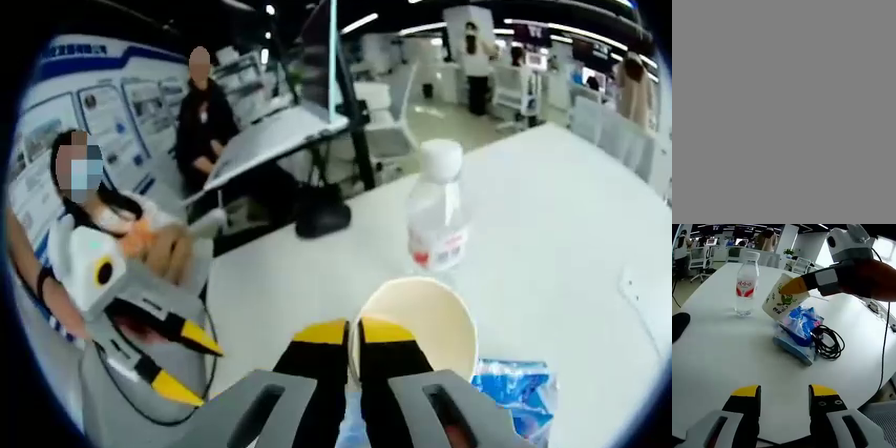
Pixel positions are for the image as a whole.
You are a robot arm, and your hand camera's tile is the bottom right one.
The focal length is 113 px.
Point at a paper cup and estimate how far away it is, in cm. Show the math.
Pixel: (780, 301)
Edges: (772, 288), (793, 309)
Size in the image = sqrt((793 - 772)^2 + (309 - 288)^2) = 30 px
Actual size ≈ 5.4 cm
Depth = focal length * actual size / size in the image = 113 * 5.4 / 30 = 20.3 cm
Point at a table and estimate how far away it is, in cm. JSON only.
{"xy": [712, 359], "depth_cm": 18.2}
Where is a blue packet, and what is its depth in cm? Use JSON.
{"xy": [797, 329], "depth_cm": 27.1}
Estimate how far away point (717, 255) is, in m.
3.170
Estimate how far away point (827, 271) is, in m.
0.133
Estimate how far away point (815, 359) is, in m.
0.263
